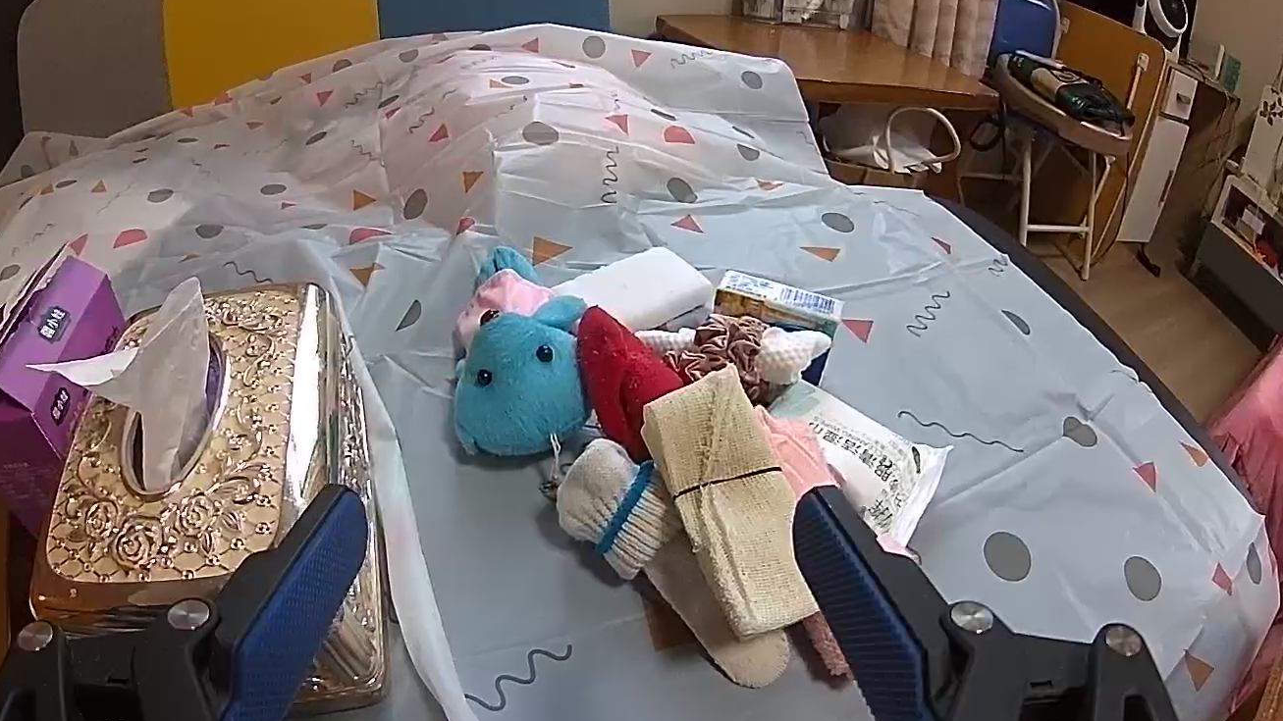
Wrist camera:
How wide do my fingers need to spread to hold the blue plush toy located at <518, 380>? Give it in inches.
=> 2.5 in.
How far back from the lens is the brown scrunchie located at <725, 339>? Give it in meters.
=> 0.307 m.
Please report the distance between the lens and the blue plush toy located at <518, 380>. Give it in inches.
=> 11.5 in.
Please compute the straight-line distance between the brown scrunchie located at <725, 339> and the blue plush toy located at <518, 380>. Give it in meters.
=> 0.108 m.
